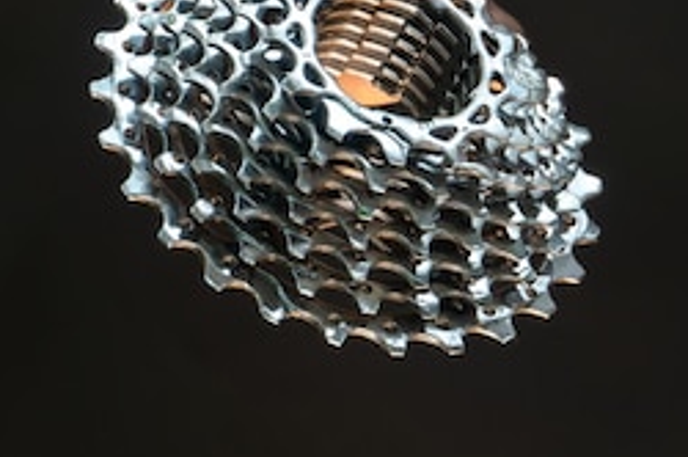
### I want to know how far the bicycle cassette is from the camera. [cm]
60.3 cm

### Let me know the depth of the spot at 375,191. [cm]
60.8 cm

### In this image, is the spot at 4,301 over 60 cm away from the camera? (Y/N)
Y

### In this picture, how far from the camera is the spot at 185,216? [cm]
63.1 cm

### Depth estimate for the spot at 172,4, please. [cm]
63.6 cm

